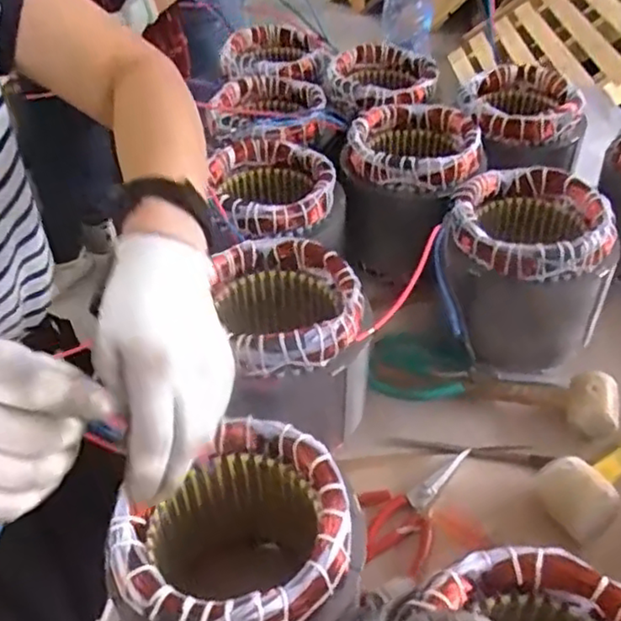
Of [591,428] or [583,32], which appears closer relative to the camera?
[591,428]

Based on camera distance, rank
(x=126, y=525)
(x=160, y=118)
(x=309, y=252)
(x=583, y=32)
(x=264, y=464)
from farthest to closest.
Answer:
(x=583, y=32), (x=309, y=252), (x=160, y=118), (x=264, y=464), (x=126, y=525)

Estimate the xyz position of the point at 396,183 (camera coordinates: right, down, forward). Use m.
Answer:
(0.088, -0.129, 0.673)

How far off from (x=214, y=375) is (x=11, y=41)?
31.8 centimetres

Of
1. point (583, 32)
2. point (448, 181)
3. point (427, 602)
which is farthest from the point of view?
point (583, 32)

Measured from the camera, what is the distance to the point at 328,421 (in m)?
0.527

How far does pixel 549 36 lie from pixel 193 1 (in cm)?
176.2

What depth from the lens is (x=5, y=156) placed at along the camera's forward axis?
19.30 inches

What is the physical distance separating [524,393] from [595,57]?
6.859 ft

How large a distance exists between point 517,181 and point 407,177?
0.350 feet

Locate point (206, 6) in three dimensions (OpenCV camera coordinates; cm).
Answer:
(-19.4, -56.7, 123.0)

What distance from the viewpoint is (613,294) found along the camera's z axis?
2.418ft

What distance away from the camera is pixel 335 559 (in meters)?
0.372

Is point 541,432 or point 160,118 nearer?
point 160,118

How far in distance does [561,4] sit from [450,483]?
2.464 metres

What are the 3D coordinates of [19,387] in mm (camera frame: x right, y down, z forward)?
(-134, 35, 303)

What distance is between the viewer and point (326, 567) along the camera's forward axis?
1.198 feet

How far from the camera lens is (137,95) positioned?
0.507 metres

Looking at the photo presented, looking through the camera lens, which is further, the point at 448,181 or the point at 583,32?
the point at 583,32

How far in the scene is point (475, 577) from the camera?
1.196 ft

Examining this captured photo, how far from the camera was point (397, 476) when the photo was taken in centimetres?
57.4

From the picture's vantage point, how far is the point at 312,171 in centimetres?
66.8

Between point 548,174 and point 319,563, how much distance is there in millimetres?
437
